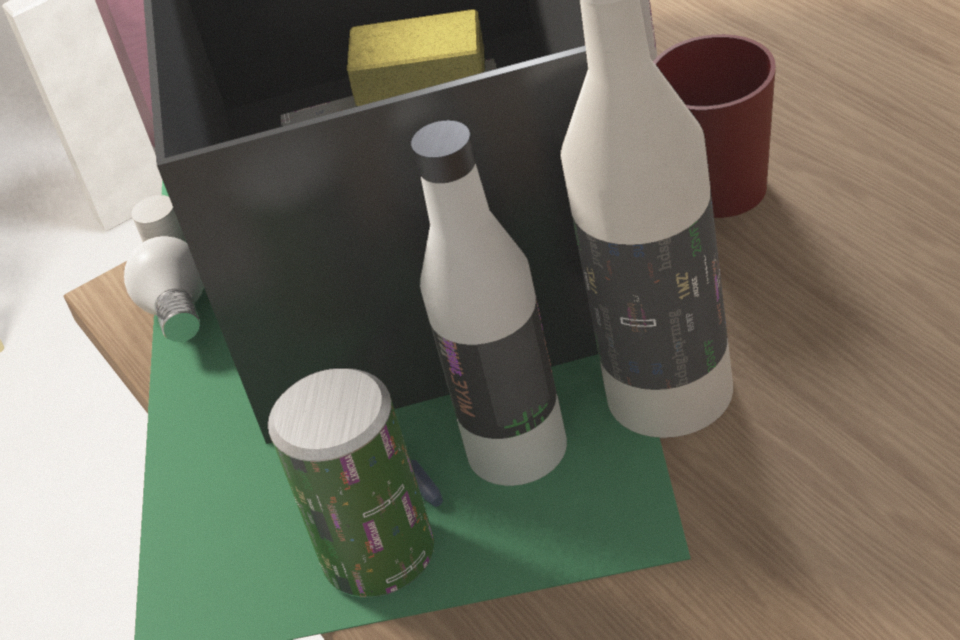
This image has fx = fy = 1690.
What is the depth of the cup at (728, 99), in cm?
112.7
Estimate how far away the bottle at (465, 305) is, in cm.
91.6
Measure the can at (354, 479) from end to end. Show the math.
Real size: about 13.2 cm
Edges: (314, 374), (397, 590)
Size in the image = sqrt((397 - 314)^2 + (590 - 374)^2) = 231 px
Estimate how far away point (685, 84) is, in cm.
112.5
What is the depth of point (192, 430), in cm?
106.8
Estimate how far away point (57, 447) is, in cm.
241.0
